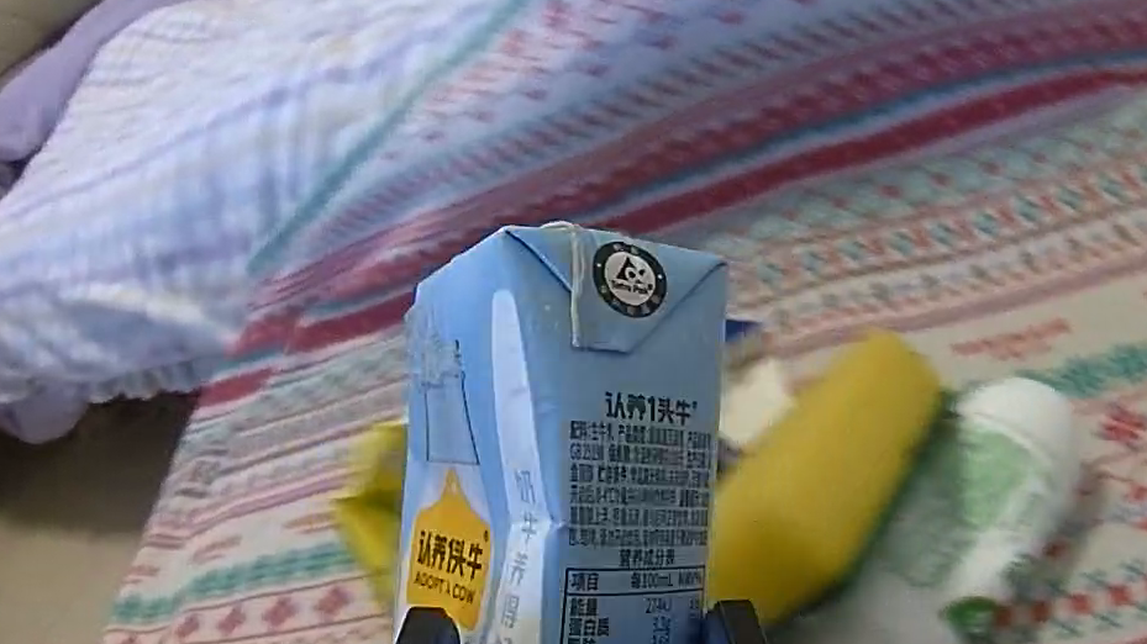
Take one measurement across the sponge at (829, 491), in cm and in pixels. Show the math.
True span ≈ 3.4 cm
Edge pixels: (765, 433), (874, 532)
Apparent span = sqrt((874 - 765)^2 + (532 - 433)^2) = 147 px
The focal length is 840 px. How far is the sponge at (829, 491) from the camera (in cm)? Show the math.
Depth = focal length * true span / apparent span = 840 * 3.4 / 147 = 19.4 cm
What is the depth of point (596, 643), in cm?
10.3
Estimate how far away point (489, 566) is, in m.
0.109
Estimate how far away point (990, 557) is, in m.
0.172
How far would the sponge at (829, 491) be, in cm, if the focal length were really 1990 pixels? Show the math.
Depth = focal length * true span / apparent span = 1990 * 3.4 / 147 = 46.0 cm
